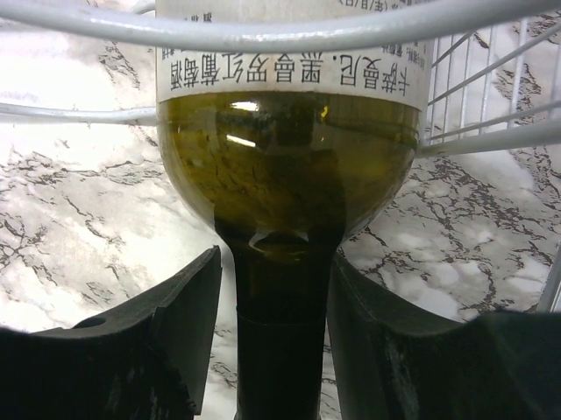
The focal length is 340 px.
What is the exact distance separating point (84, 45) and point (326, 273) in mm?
145

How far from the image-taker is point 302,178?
0.078m

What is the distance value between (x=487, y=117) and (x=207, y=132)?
0.395 ft

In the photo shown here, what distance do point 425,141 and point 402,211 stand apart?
3.1cm

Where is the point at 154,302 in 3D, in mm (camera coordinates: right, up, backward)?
(-33, -23, -89)

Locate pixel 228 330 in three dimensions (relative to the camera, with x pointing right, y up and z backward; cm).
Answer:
(-2.6, -5.6, -16.2)

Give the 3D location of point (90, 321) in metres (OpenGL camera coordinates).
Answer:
(-0.043, -0.025, -0.077)

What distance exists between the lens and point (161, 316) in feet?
0.262

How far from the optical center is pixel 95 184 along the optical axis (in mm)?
158

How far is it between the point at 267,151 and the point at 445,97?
3.99 inches

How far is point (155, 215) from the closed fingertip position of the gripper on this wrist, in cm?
5.6

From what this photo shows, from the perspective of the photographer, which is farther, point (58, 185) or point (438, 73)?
point (58, 185)

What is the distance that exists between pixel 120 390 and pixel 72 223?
0.126 m

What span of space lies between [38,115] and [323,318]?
15.6 centimetres

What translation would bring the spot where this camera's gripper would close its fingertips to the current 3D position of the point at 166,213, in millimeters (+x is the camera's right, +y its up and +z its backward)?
(-48, 19, -8)

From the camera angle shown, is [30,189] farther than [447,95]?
Yes

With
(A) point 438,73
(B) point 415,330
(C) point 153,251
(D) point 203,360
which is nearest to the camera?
(B) point 415,330

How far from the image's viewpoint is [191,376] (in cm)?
10.1

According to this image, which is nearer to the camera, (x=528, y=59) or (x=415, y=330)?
(x=415, y=330)

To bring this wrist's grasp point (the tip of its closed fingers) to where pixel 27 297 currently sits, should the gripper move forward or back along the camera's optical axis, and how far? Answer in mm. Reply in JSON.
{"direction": "forward", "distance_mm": 20}

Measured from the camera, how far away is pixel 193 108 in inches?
2.96

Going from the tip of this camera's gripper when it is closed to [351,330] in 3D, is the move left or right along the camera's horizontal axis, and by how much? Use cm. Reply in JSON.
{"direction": "right", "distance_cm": 2.2}

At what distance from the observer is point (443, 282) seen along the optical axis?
5.89 inches

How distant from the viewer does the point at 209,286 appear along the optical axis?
124 millimetres

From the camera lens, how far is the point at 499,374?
1.25 inches

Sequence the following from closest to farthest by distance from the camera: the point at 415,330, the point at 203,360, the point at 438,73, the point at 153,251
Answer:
the point at 415,330 → the point at 203,360 → the point at 438,73 → the point at 153,251

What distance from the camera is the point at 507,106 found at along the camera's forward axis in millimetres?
138
